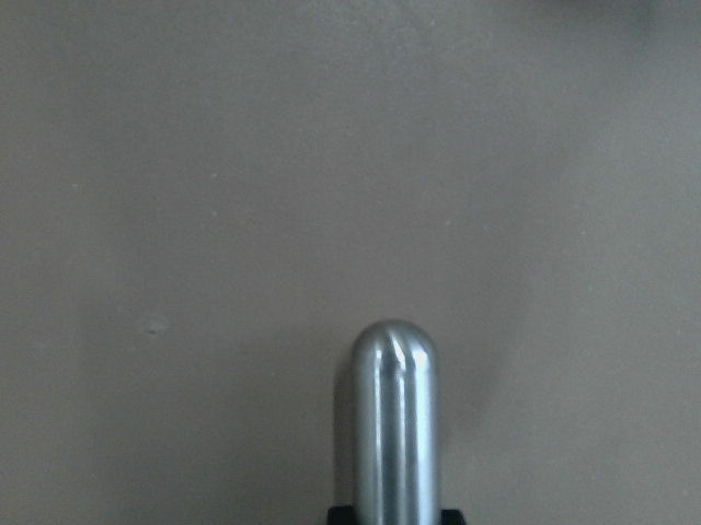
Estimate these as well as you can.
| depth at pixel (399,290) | 158 millimetres |
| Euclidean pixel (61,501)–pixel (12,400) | 35 millimetres |
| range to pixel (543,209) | 160 millimetres |
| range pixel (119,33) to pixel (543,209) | 137 millimetres |
